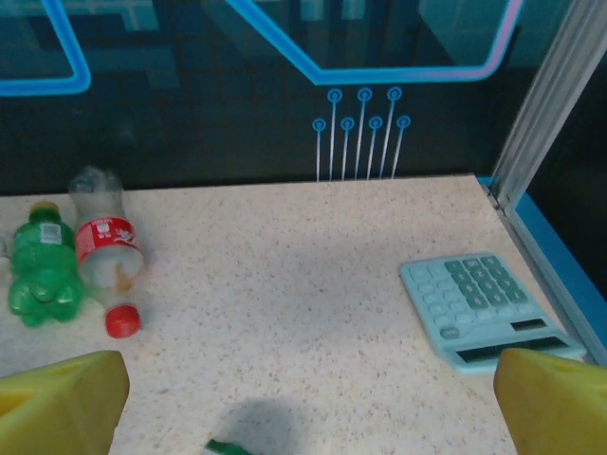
- Suppose the pale calculator gets flicked horizontally so it leaves the picture as soon as possible. Does it go left or right?
A) left
B) right
- B
- If I tell someone standing where the camera is to look right of the green bottle at x=43, y=275 to find the pale calculator, is that correct advice?
A) yes
B) no
- A
- Which side of the green bottle at x=43, y=275 do I put my fingers on to slide it closer to the gripper, right or left, in the camera view?
A) left
B) right
- A
